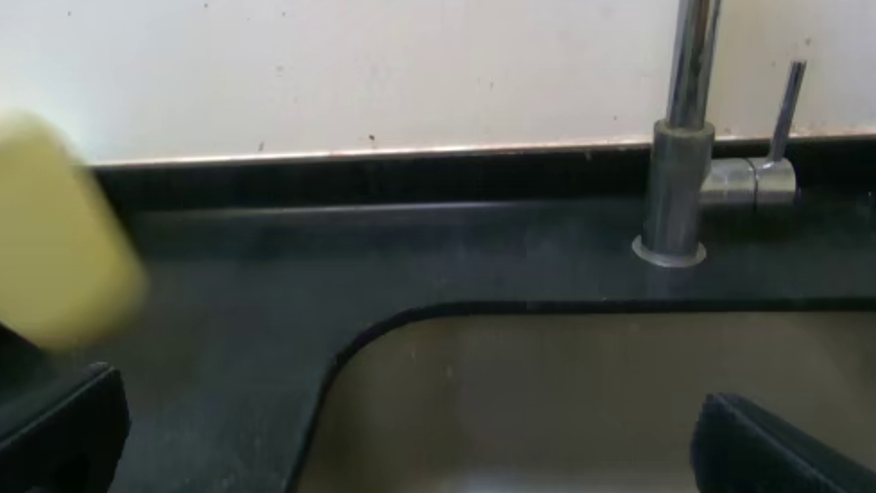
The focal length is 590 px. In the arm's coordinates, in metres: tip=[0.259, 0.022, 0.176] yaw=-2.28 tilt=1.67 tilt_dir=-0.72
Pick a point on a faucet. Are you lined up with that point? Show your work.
Faucet: pixel (699, 56)
Going straight down, the gripper lands: below the picture
Error right in the picture ≈ 0.161 m
Error up in the picture ≈ 0.316 m
Picture right, in the arm's axes = (cos(yaw), sin(yaw)) = (cos(-2.28), sin(-2.28)) = (-0.651, -0.759)
Picture up, in the arm's axes = (-sin(yaw), cos(yaw)) = (0.759, -0.651)
Move = error right × picture right + error up × picture up = 0.161 × (-0.651, -0.759) + 0.316 × (0.759, -0.651) = (0.135, -0.328) m
Goal = tip + move = (0.259, 0.022) + (0.135, -0.328) = (0.394, -0.306) m
Length of the move = √(0.135² + (-0.328)²) = 0.355 m
Lined up (within 0.02 m)? 0.355 ≥ 0.02, so no
